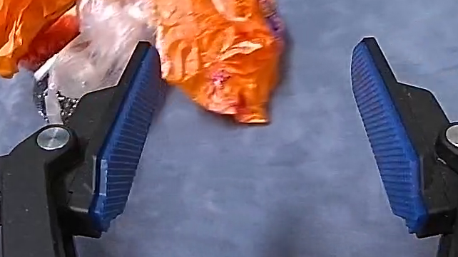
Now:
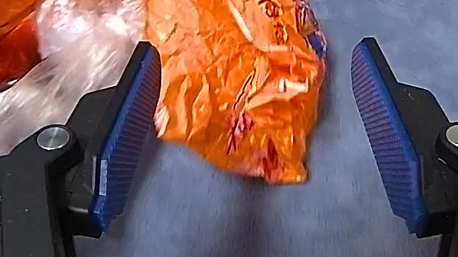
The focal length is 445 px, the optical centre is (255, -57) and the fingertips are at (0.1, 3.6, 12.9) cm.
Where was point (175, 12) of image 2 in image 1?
[175, 0]
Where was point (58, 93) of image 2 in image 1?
[93, 54]
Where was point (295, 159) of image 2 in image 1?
[257, 101]
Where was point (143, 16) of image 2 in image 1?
[153, 4]
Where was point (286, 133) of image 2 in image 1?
[250, 82]
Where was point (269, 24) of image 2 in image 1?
[236, 5]
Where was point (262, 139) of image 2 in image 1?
[235, 90]
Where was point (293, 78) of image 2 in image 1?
[253, 41]
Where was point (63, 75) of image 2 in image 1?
[97, 42]
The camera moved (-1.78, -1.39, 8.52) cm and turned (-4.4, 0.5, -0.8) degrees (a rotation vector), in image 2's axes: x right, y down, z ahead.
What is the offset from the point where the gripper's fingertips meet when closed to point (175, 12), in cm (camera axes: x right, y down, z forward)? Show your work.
In image 1: (175, 0)
Lens distortion: small
With the camera's turn undone = (175, 0) rotated by (4.4, -0.5, 0.8) degrees = (171, -36)
Disparity in y = -36 − 12 = -48 px
Pixels from centre = -36 − (-57) = 21 px
Depth = (focal length × move down − pixels from centre × move ahead) ÷ disparity = (445 × (-1.39) − 21 × 8.52) ÷ (-48) = (-618.55 − 178.92) ÷ (-48) = -797.47 ÷ (-48) = 16.6 cm
Right of the camera = (x − centre x) × depth ÷ focal length = (175 − 255) × 16.6 ÷ 445 = -3.0 cm
Down from the camera = (y − centre y) × depth ÷ focal length = (12 − (-57)) × 16.6 ÷ 445 = 2.6 cm
Offset = (right, down, depth) − fingertips = (-3.0, 2.6, 16.6) − (0.1, 3.6, 12.9) = (-3.1, -1.0, 3.7) cm
Is that point where the fingertips would close? no
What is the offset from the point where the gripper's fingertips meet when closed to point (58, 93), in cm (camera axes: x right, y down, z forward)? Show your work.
In image 1: (93, 54)
Lens distortion: too large to triangulate
Depth by eye ≈ 15.8 cm
Right of the camera ≈ -7.9 cm
Down from the camera ≈ 6.0 cm
Offset = (right, down, depth) − fingertips = (-7.9, 6.0, 15.8) − (0.1, 3.6, 12.9) = (-8.0, 2.4, 2.9) cm
Is that point where the fingertips would close? no
